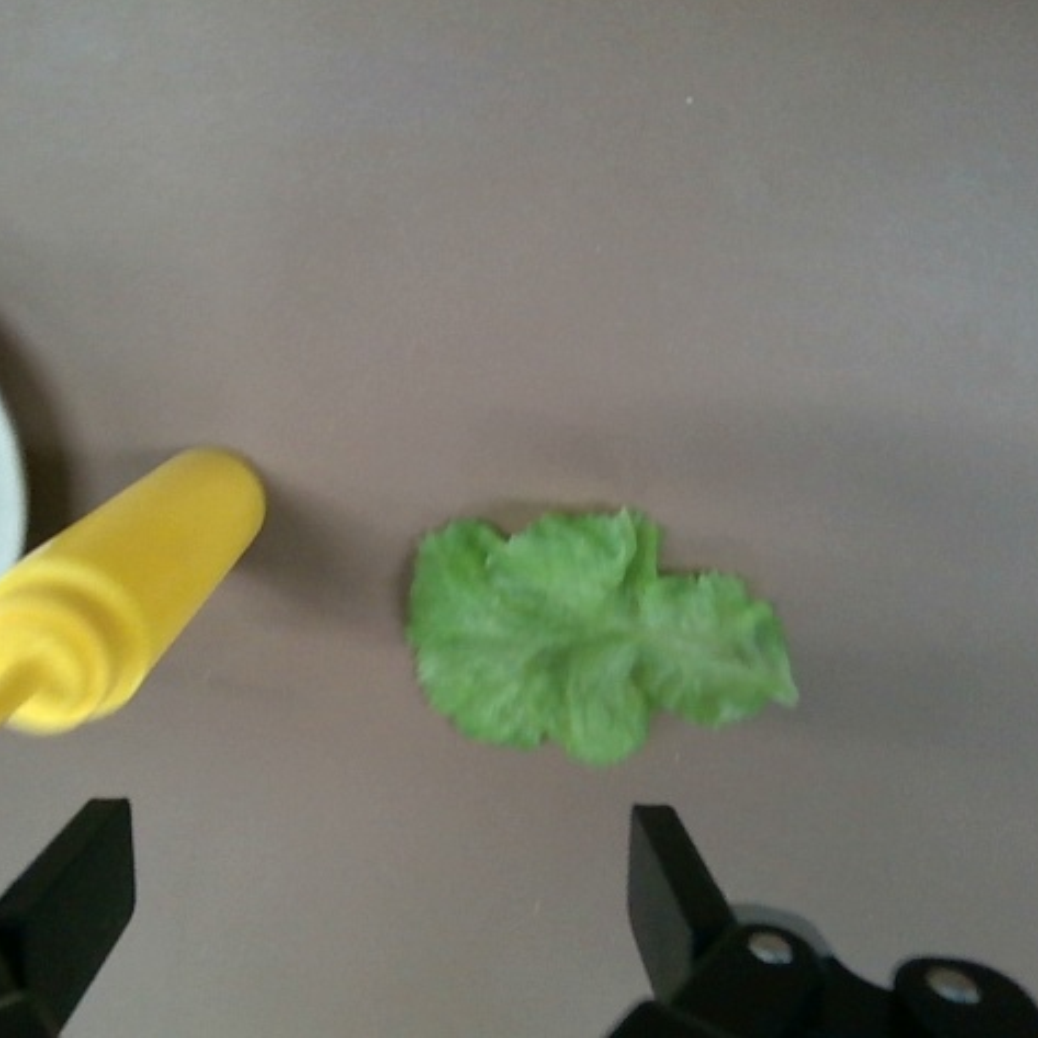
the leaf length estimate:
15.6 cm
the leaf depth estimate:
35.5 cm
